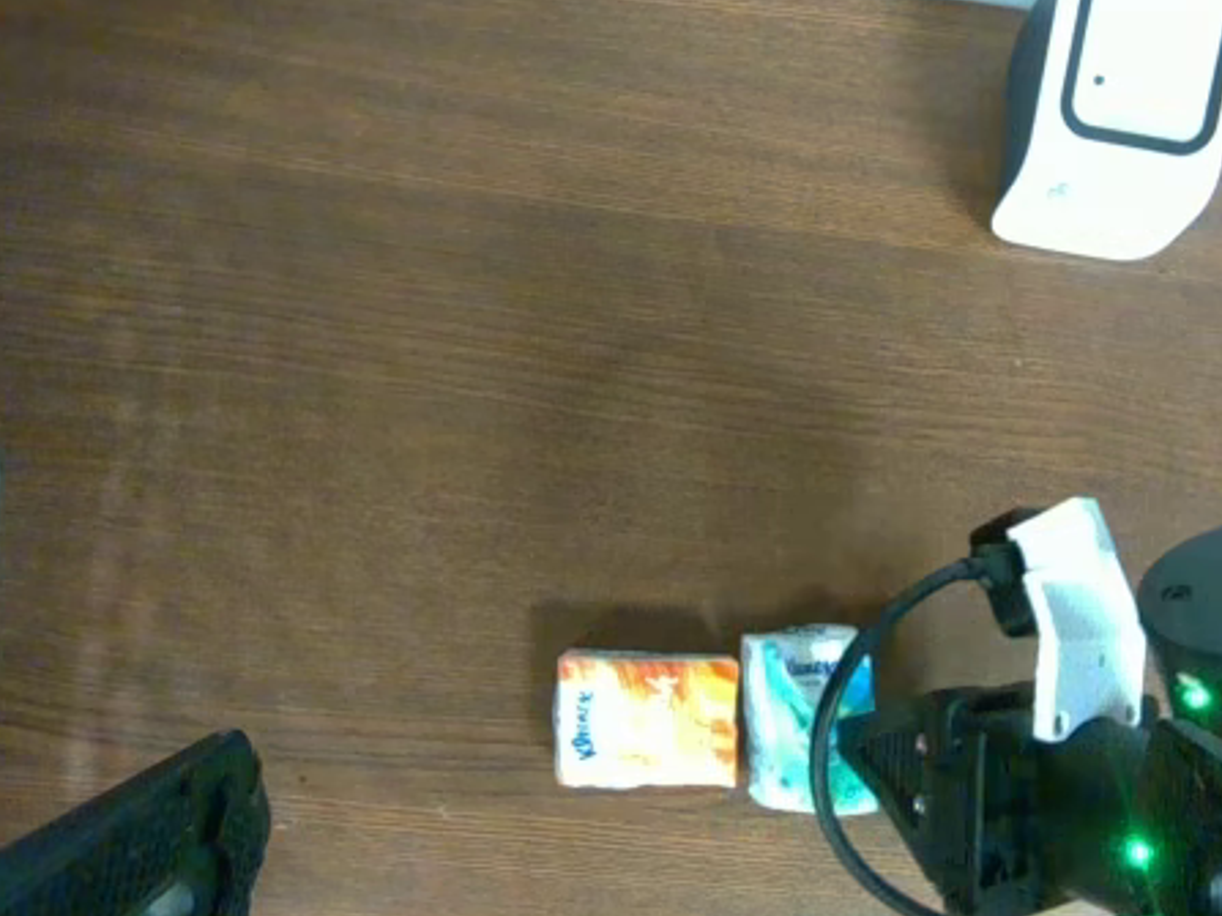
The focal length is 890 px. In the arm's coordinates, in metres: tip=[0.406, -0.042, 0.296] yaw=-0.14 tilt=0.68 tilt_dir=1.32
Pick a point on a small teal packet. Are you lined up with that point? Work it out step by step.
Small teal packet: at (794, 654)
Going straight down, the gripper lands at: (644, 693)
Offset right in the picture ≈ 0.062 m
Offset up in the picture ≈ 0.016 m
Picture right, in the arm's axes = (cos(yaw), sin(yaw)) = (cos(-0.14), sin(-0.14)) = (0.990, -0.140)
Picture up, in the arm's axes = (-sin(yaw), cos(yaw)) = (0.140, 0.990)
Move = offset right × picture right + offset up × picture up = 0.062 × (0.990, -0.140) + 0.016 × (0.140, 0.990) = (0.064, 0.007) m
Goal = tip + move = (0.406, -0.042) + (0.064, 0.007) = (0.470, -0.035) m
Length of the move = √(0.064² + 0.007²) = 0.064 m
Lined up (within 0.02 m)? 0.064 ≥ 0.02, so no
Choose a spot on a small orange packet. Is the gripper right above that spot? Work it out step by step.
Small orange packet: at (641, 704)
Going straight down, the gripper lands at: (644, 693)
Offset right in the picture ≈ -0.001 m
Offset up in the picture ≈ -0.004 m
Picture right, in the arm's axes = (cos(yaw), sin(yaw)) = (cos(-0.14), sin(-0.14)) = (0.990, -0.140)
Picture up, in the arm's axes = (-sin(yaw), cos(yaw)) = (0.140, 0.990)
Move = offset right × picture right + offset up × picture up = -0.001 × (0.990, -0.140) + (-0.004) × (0.140, 0.990) = (-0.002, -0.004) m
Goal = tip + move = (0.406, -0.042) + (-0.002, -0.004) = (0.404, -0.046) m
Length of the move = √((-0.002)² + (-0.004)²) = 0.004 m
Lined up (within 0.02 m)? 0.004 < 0.02, so yes
